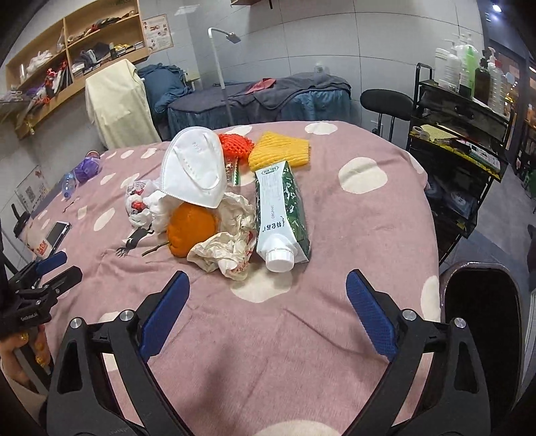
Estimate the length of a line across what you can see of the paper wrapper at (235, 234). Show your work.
Real size ≈ 8.5 cm
Endpoints: (214, 270), (253, 206)
Apparent size = sqrt((253 - 214)^2 + (270 - 206)^2) = 75 px
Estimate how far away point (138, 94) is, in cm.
106.4
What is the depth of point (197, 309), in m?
0.16
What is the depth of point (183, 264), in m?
0.21
